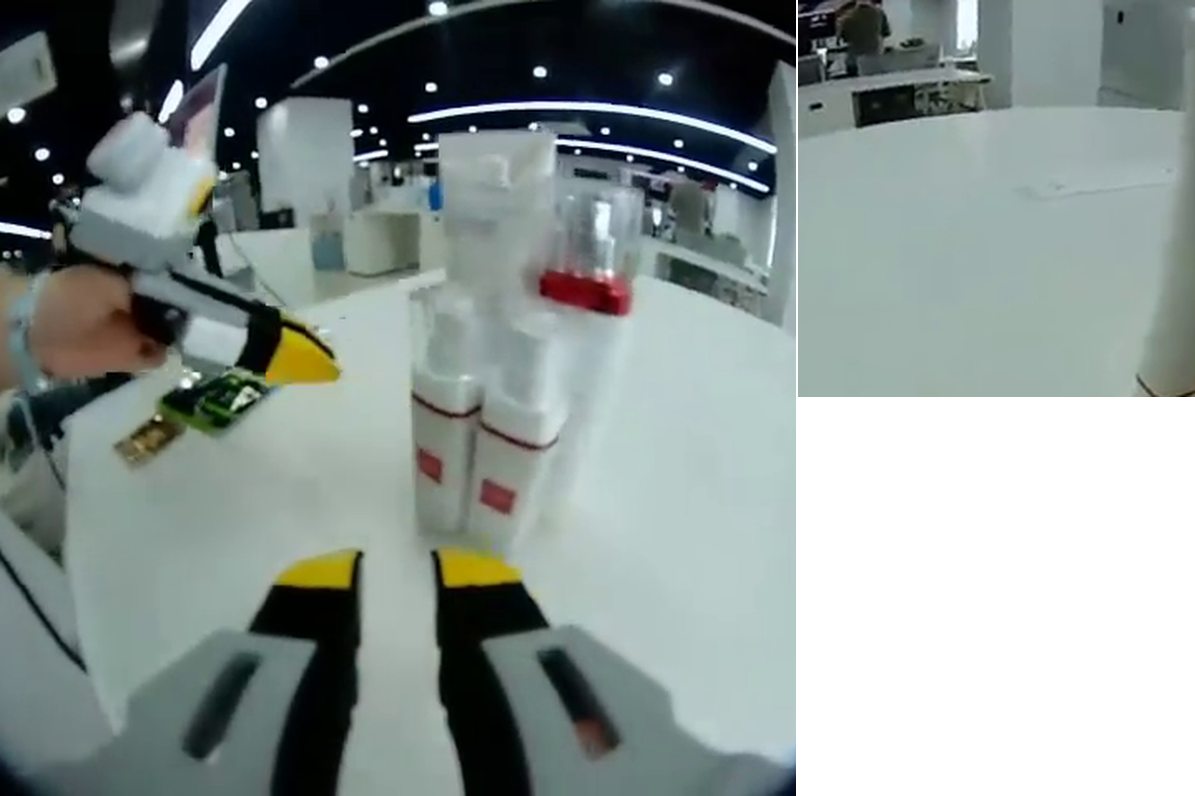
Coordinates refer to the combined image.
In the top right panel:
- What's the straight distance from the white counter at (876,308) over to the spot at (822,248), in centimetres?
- 12.6 centimetres
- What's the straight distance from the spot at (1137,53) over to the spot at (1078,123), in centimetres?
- 248.6 centimetres
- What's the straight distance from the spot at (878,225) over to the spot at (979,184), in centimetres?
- 14.9 centimetres
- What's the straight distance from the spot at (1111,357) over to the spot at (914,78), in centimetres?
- 237.7 centimetres
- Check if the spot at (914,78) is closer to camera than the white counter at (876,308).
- Nope
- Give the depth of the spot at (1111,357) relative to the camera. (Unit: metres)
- 0.227 metres
